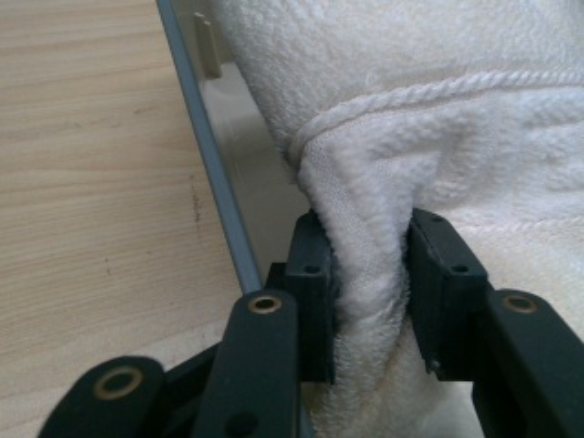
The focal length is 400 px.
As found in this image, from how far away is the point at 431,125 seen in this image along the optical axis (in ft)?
0.297

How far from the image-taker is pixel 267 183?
0.213 metres

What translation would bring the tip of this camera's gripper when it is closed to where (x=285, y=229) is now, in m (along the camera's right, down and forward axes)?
(-0.023, -0.003, 0.087)

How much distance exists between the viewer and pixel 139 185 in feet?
0.701

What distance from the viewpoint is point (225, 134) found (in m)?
0.228

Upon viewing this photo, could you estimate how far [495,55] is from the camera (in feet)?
0.307

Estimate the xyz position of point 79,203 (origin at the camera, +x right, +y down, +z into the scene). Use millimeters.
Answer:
(-106, -8, 208)

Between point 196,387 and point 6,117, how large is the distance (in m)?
0.235

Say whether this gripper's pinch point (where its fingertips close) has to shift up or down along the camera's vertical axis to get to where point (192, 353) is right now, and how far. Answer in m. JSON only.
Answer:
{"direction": "down", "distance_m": 0.049}

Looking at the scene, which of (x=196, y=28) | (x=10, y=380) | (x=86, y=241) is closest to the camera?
(x=10, y=380)

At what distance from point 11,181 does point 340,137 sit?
0.198 metres

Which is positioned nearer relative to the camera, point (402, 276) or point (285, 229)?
point (402, 276)

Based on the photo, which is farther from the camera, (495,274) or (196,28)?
(196,28)

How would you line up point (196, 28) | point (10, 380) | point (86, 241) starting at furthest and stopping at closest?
point (196, 28) → point (86, 241) → point (10, 380)

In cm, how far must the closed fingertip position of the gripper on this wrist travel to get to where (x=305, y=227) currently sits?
2.5

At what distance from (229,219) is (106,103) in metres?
0.196

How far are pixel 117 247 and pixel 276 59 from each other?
5.56 inches

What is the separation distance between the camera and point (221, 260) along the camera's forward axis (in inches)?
7.56

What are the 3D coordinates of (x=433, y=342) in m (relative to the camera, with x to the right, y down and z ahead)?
(0.029, 0.025, 0.077)

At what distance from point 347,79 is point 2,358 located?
17.6 centimetres

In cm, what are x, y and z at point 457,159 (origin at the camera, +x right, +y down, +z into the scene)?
(4.1, -1.5, 9.6)

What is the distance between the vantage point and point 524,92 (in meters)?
0.095

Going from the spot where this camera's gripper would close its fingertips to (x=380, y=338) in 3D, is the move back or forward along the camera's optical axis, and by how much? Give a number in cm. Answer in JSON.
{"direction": "back", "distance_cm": 2.4}

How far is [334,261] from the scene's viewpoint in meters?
0.090

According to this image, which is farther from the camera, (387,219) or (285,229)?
(285,229)

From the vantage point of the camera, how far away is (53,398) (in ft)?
0.534

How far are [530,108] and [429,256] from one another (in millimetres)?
51
